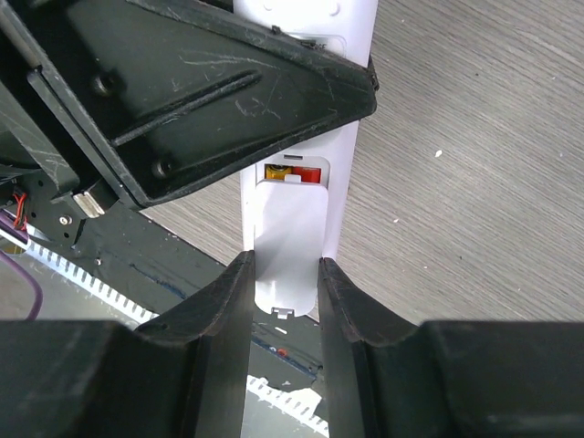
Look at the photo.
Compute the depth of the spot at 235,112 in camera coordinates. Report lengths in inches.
It's roughly 4.3 in from the lens.
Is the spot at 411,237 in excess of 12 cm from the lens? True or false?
true
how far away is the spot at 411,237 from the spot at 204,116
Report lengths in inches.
It comes to 9.0 in.
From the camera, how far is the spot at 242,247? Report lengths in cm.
The spot at 242,247 sits about 33.5 cm away.
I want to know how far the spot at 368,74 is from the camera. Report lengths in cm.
Approximately 10.3 cm.
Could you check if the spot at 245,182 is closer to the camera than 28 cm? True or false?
true
